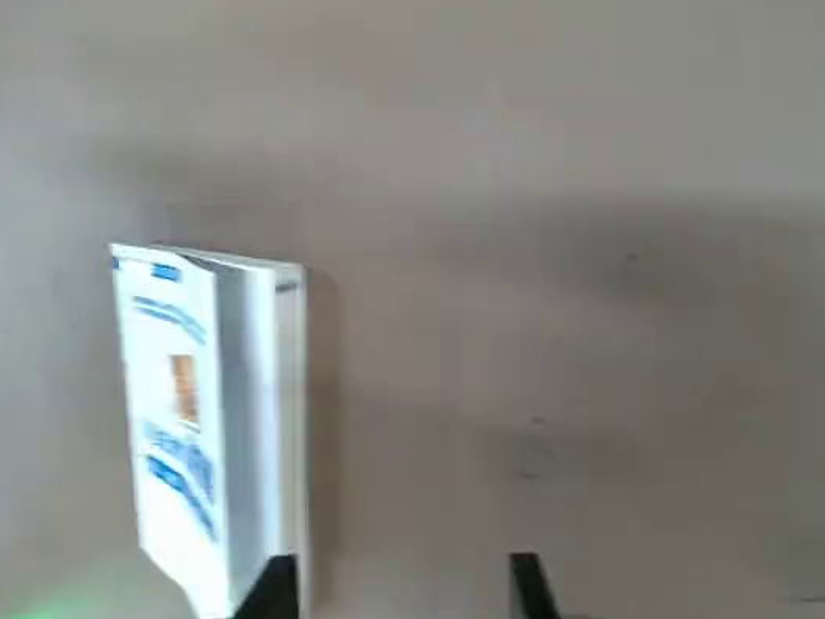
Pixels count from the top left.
(1) What's the distance from the claw tips to the book near x=202, y=422? Round it.
Solution: 0.24 meters
